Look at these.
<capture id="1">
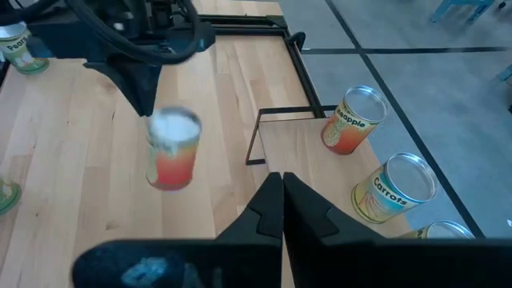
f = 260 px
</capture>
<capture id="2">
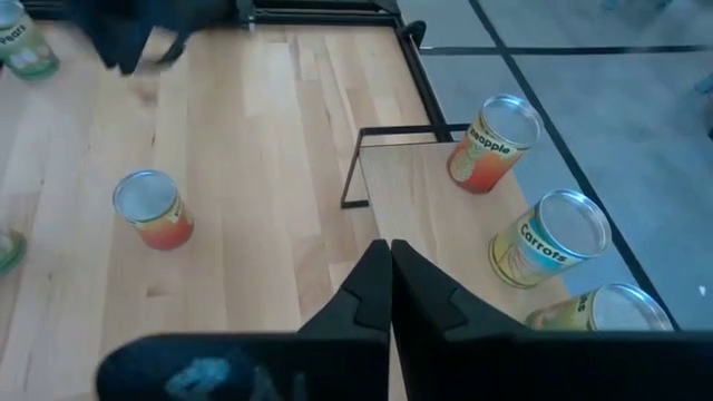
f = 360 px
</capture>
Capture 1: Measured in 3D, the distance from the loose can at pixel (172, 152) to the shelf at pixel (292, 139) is 21 centimetres.
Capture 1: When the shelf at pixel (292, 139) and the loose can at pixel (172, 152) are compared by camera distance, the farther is the shelf.
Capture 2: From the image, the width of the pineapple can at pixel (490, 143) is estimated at 6 centimetres.
